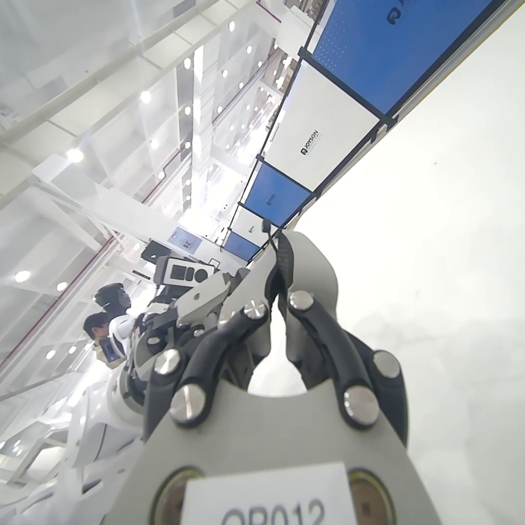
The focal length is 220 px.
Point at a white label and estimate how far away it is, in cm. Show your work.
Pixel: (313, 494)
Opposite edges: (185, 493), (350, 493)
Span in pixels = 350 − 185 = 165 px
Real span ≈ 3.4 cm
Distance = focal length × real span ÷ span in pixels = 220 × 3.4 ÷ 165 = 4.5 cm
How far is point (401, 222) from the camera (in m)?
0.28
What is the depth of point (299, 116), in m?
2.13
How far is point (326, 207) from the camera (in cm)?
58.1
